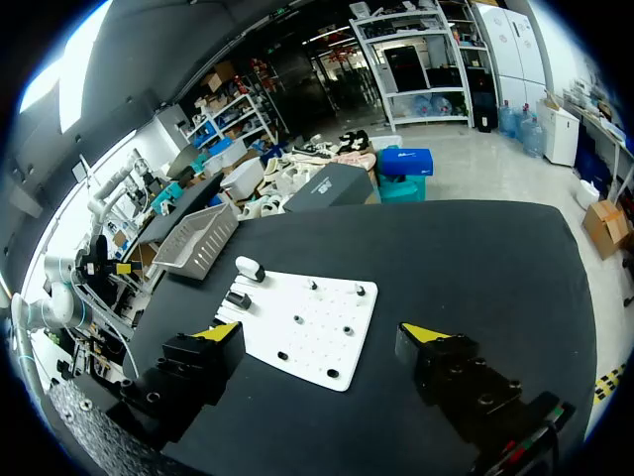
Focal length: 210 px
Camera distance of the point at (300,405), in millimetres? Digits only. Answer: 217
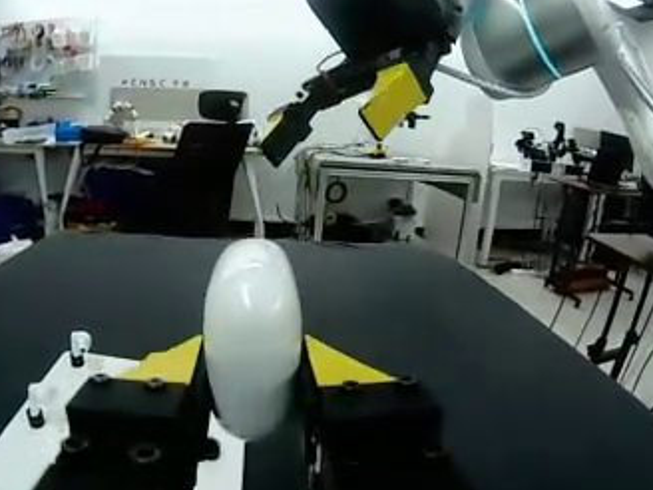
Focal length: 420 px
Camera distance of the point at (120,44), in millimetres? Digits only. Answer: 2590
